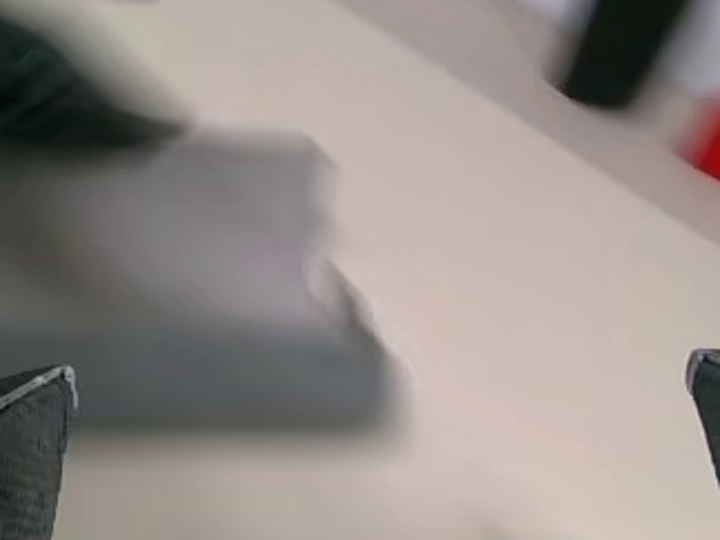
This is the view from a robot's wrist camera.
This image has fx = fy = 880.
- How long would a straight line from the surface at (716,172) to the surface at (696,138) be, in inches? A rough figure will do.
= 1
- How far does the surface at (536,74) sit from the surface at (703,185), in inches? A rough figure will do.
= 5
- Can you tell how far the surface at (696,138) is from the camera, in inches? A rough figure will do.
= 21
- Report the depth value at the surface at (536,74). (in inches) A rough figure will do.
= 24
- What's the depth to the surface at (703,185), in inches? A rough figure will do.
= 21
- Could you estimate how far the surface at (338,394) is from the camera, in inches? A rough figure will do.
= 10
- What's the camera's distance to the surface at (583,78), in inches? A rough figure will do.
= 22
